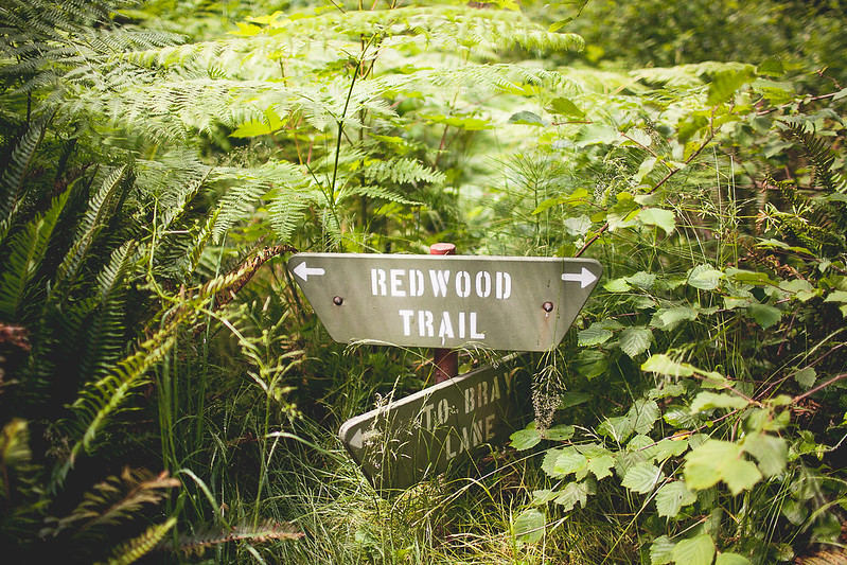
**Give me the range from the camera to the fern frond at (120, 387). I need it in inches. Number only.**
38.3

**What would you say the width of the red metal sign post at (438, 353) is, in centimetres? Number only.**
5.7

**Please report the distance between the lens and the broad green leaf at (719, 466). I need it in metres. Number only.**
0.810

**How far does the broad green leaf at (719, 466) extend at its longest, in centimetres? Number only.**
10.5

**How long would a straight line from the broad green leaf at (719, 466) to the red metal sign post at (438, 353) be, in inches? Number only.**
27.3

